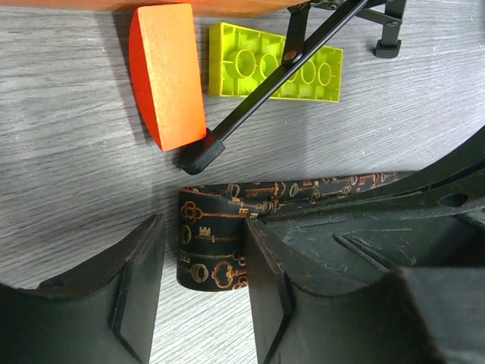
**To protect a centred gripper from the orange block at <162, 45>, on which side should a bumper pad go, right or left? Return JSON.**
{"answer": "left"}

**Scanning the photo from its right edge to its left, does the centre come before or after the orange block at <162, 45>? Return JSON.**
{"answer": "before"}

